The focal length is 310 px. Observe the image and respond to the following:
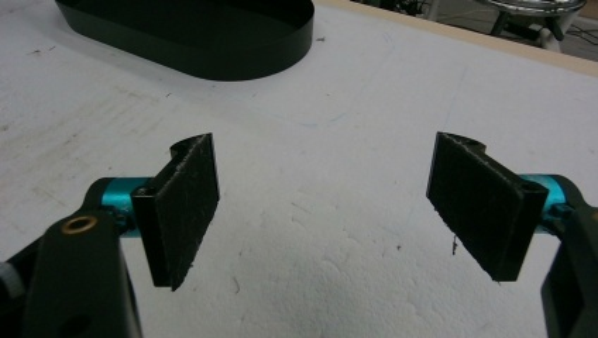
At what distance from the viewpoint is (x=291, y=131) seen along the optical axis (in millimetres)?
226

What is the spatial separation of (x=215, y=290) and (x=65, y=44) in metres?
0.31

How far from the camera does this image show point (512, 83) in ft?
0.88

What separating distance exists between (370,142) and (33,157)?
23.3cm

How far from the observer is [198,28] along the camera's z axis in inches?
12.99

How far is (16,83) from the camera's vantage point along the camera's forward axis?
26.2 cm

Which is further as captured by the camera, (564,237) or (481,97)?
(481,97)

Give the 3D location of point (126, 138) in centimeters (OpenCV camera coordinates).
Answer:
(-12.4, -2.2, 22.0)

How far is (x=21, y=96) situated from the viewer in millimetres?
251

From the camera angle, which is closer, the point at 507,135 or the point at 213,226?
the point at 213,226

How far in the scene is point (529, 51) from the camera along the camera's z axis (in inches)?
11.99

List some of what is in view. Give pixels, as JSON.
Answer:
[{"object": "tray", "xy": [212, 42]}]

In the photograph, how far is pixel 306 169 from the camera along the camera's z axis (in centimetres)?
20.3

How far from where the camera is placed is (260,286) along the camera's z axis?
0.502 feet

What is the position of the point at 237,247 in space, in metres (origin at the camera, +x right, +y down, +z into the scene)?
(-0.033, 0.043, 0.167)

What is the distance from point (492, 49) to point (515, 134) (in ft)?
0.42

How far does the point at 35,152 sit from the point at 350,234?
0.720 feet

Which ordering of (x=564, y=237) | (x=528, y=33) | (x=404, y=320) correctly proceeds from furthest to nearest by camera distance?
(x=528, y=33), (x=404, y=320), (x=564, y=237)
